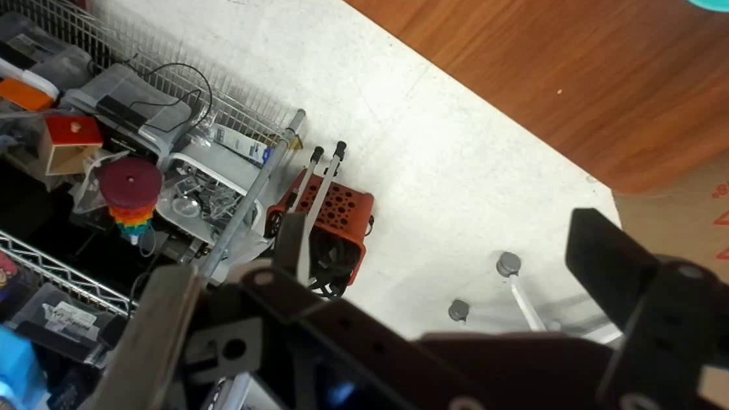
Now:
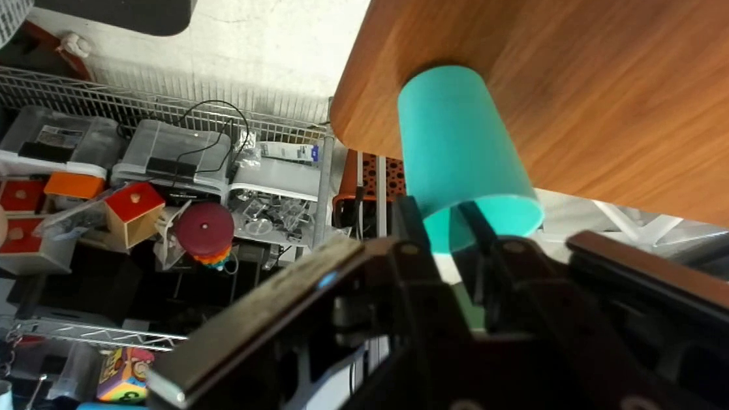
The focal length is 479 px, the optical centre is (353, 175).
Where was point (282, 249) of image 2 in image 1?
[204, 249]
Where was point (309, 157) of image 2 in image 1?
[259, 157]
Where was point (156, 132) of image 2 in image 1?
[122, 78]
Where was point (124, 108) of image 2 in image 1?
[104, 45]
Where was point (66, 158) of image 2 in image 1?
[27, 66]
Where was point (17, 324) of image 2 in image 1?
out of view
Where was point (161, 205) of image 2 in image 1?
[98, 144]
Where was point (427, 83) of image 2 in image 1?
out of view
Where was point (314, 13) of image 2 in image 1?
[308, 18]
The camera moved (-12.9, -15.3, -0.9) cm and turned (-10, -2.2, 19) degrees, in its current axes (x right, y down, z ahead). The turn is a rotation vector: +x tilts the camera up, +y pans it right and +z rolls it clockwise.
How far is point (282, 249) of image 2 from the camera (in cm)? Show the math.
Same point in image 1: (204, 249)
Lens distortion: small
With the camera's turn undone = (204, 249) rotated by (10, 2.2, -19) degrees = (244, 206)
Parallax in y = 206 - 249 = -43 px
Pixels from centre = 206 - 175 = 31 px
Depth = (focal length * move down - pixels from centre * move ahead) / parallax = (479 * (-15.3) - 31 * (-0.9)) / (-43) = (-7328.7 - (-27.9)) / (-43) = -7300.8 / (-43) = 169.8 cm
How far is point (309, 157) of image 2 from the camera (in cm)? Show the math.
Same point in image 1: (259, 157)
Lens distortion: small
With the camera's turn undone = (259, 157) rotated by (10, 2.2, -19) degrees = (262, 103)
Parallax in y = 103 - 157 = -54 px
Pixels from centre = 103 - 175 = -72 px
Depth = (focal length * move down - pixels from centre * move ahead) / parallax = (479 * (-15.3) - (-72) * (-0.9)) / (-54) = (-7328.7 - 64.8) / (-54) = -7393.5 / (-54) = 136.9 cm
